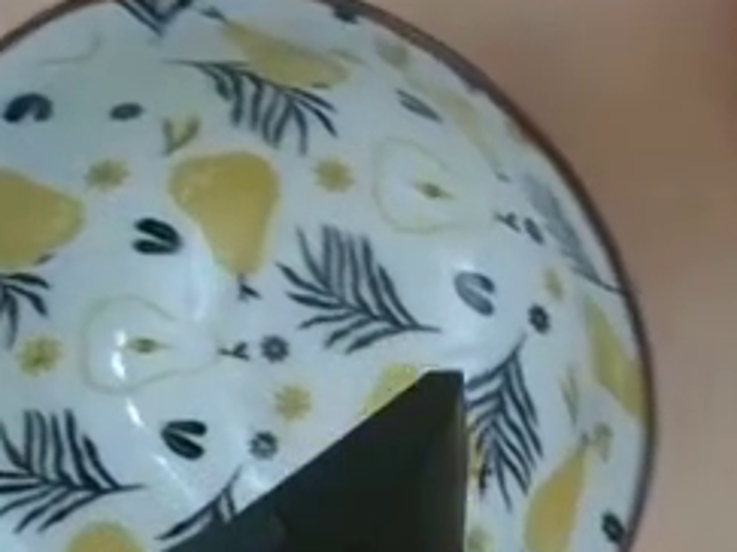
Query: distance from camera to the surface at <413, 119>?
(A) 18.5 in
(B) 6.3 in
(C) 10.8 in
Result: B
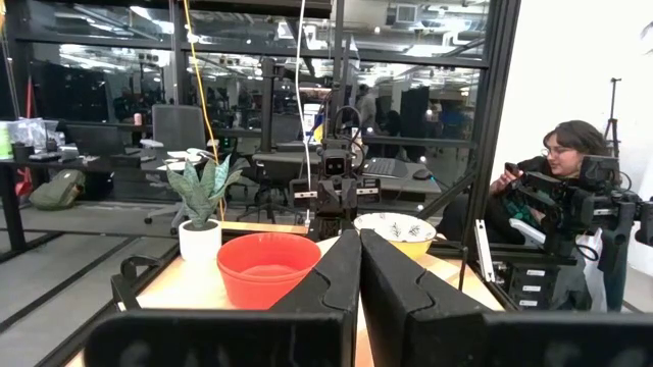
Query: distance from camera to the surface at <251, 268>?
(A) 28.7 in
(B) 48.0 in
(C) 10.2 in
(D) 17.1 in
Result: D
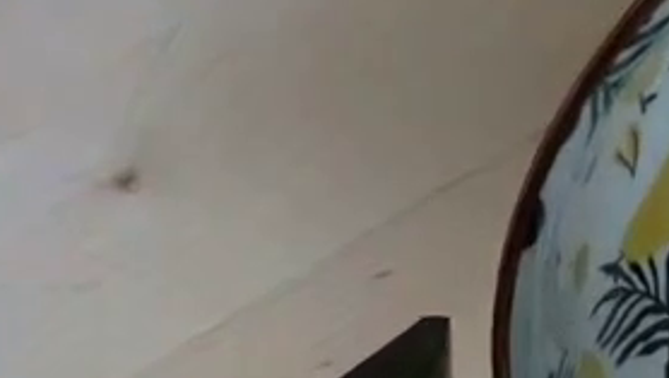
Query: distance from camera to the surface at <513, 42>?
(A) 2.2 in
(B) 4.8 in
(C) 10.4 in
Result: B
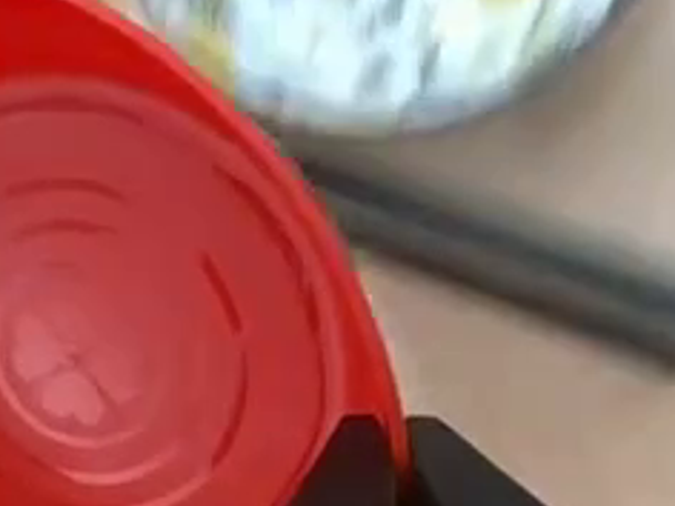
Query: distance from camera to the surface at <238, 64>?
(A) 13.5 in
(B) 9.0 in
Result: B
